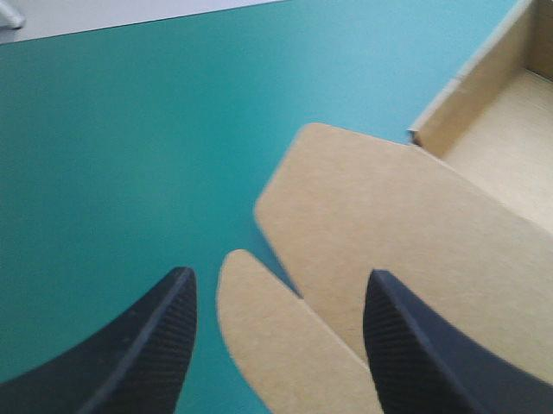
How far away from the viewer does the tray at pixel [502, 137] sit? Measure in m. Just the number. 0.427
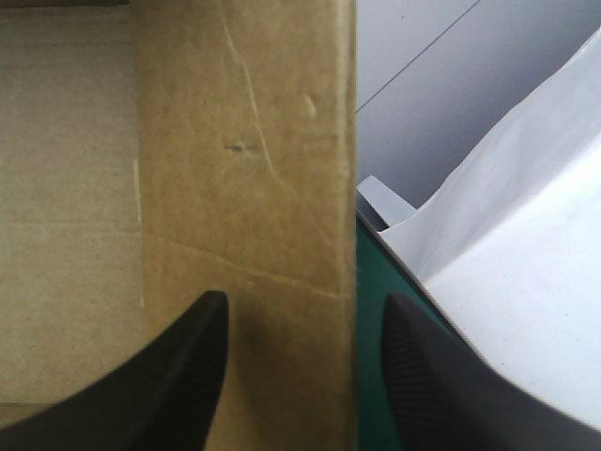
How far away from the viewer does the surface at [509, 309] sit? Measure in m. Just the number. 0.288
